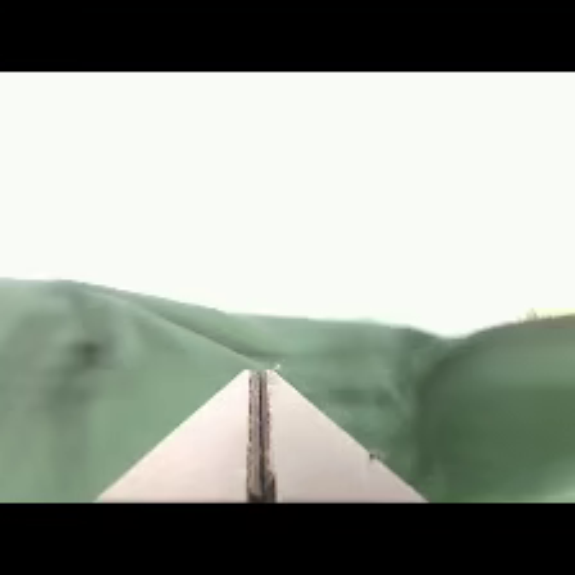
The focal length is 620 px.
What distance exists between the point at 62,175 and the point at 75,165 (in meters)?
0.010

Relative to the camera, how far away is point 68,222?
36.8cm

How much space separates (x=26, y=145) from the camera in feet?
1.158

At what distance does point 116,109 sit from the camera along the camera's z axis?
1.242ft

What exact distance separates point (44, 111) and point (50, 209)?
5.6cm

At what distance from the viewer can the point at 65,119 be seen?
36.3 centimetres

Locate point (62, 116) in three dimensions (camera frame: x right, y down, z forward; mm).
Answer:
(-121, -106, 362)

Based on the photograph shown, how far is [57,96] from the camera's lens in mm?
359

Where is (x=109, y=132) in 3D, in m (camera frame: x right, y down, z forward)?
(-0.097, -0.102, 0.378)

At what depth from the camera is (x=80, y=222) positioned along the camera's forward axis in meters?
0.373

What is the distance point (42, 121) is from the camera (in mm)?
356

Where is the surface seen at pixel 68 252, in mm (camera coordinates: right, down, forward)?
(-120, -27, 369)

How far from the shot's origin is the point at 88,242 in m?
0.376

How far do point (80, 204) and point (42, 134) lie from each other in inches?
1.75

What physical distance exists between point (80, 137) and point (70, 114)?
0.014 m

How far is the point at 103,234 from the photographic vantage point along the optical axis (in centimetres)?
38.2
